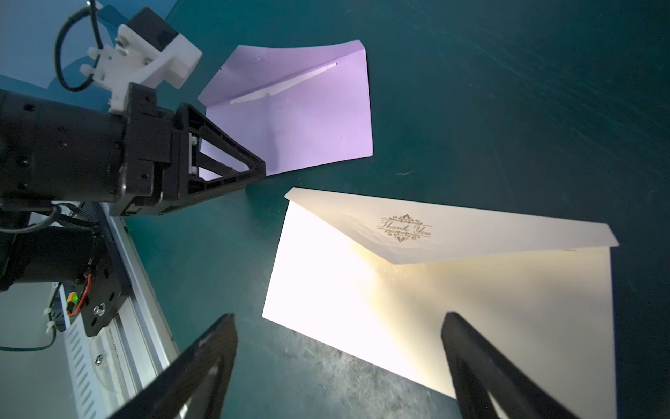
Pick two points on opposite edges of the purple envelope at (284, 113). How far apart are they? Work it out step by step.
Actual size ~ 13.9 cm
Edge pixels: (280, 48), (288, 170)
Size in the image = sqrt((288 - 280)**2 + (170 - 48)**2) = 122 px
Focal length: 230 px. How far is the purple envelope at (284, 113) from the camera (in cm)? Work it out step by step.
Distance = focal length * actual size / size in the image = 230 * 13.9 / 122 = 26.2 cm
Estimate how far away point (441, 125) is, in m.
0.193
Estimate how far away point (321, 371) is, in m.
0.177
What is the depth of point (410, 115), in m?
0.207
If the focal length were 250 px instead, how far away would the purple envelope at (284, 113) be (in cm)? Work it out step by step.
Distance = focal length * actual size / size in the image = 250 * 13.9 / 122 = 28.5 cm
